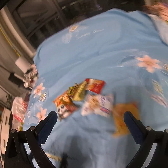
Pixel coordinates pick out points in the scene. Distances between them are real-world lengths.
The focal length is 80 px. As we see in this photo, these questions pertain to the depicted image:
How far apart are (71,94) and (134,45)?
39.1 centimetres

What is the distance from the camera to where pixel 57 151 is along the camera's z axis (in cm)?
18.0

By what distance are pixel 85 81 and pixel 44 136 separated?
228 millimetres

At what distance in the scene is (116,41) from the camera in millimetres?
368

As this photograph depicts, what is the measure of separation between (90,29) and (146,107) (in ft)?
1.538

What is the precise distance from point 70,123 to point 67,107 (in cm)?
5.5

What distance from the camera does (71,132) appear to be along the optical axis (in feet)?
0.694

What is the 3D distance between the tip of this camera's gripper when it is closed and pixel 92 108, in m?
0.082

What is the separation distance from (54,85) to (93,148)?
0.320m

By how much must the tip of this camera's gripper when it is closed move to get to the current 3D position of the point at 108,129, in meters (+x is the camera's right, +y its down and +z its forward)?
(0.050, 0.075, 0.048)

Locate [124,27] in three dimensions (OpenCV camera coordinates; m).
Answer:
(0.222, -0.328, 0.329)

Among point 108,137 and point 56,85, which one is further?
point 56,85

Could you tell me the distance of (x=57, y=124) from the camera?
0.809 feet

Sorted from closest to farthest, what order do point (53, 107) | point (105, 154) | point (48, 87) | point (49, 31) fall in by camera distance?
point (105, 154) → point (53, 107) → point (48, 87) → point (49, 31)

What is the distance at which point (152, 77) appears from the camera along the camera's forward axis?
0.193 m

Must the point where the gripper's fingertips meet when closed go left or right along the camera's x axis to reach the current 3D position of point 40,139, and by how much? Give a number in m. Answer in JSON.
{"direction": "left", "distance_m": 0.058}

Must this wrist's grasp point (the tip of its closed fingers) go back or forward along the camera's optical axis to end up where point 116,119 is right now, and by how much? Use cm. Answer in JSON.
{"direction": "forward", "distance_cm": 3.3}

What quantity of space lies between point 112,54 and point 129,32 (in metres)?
0.195

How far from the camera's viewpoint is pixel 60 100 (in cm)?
26.4

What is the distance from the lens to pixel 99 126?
7.49 inches

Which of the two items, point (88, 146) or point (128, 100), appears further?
point (128, 100)

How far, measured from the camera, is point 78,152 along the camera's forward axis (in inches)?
6.39

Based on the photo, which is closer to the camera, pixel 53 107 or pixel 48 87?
pixel 53 107

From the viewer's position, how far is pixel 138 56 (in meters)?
0.273

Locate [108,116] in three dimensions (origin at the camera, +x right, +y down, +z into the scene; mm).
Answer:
(67, 90, 196)

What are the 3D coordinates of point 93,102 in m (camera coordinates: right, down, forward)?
(0.025, 0.050, 0.208)

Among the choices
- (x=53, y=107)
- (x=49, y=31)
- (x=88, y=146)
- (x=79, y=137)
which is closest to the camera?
(x=88, y=146)
